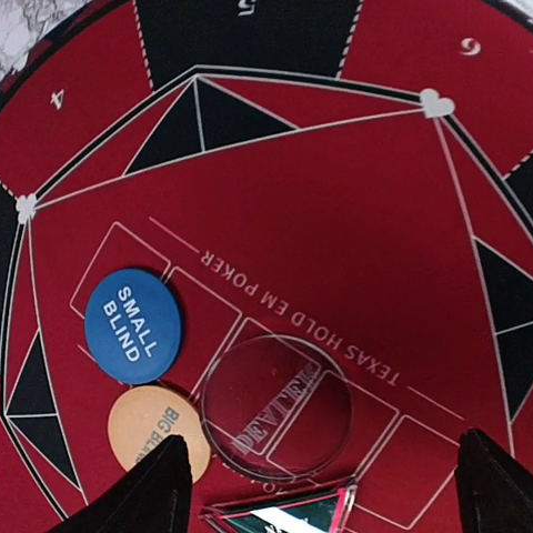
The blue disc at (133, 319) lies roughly 10.0 centimetres from the fingertips.
